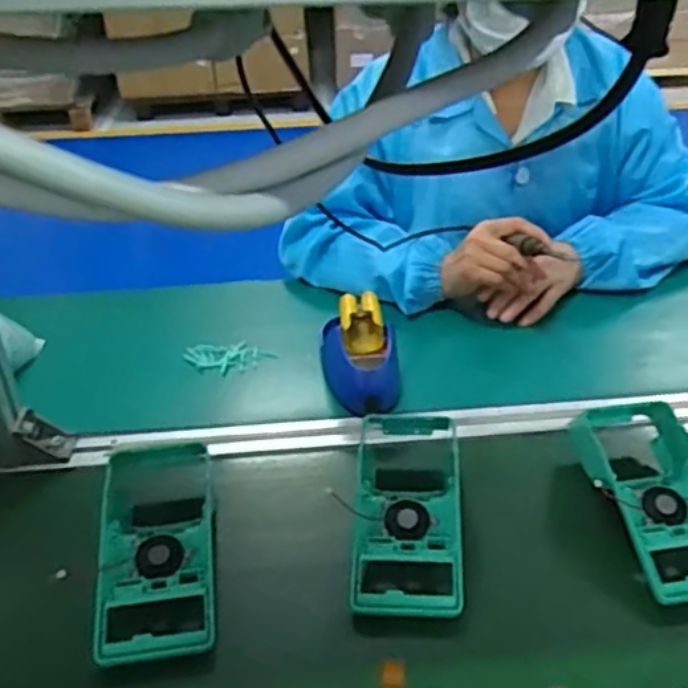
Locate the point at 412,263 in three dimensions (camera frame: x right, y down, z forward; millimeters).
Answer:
(80, -93, 879)

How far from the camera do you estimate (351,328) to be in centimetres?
75.0

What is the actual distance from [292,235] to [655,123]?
1.589 ft

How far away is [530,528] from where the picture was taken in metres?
0.615

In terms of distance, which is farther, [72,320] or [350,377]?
[72,320]

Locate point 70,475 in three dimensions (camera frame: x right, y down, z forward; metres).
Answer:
(-0.239, 0.115, 0.676)

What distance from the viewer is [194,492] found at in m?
0.646

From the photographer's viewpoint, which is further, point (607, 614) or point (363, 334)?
point (363, 334)

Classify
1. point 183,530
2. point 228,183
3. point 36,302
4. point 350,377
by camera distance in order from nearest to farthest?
1. point 228,183
2. point 183,530
3. point 350,377
4. point 36,302

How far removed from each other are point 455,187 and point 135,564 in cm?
63.1

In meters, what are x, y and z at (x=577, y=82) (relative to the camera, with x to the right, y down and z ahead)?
(0.292, -0.327, 0.953)

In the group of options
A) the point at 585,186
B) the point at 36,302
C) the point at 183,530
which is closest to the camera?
the point at 183,530

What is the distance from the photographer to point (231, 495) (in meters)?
0.640

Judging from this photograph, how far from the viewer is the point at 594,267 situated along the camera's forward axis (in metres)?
0.899

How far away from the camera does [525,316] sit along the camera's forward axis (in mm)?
862

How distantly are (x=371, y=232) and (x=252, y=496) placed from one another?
41.1cm

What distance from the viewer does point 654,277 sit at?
3.054ft

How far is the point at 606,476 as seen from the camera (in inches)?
23.68

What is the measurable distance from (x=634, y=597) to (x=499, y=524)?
0.114 meters

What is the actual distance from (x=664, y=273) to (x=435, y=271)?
30.7cm

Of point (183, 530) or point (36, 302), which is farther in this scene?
point (36, 302)

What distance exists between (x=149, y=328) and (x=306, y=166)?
4.088 feet

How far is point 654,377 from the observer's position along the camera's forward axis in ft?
2.687
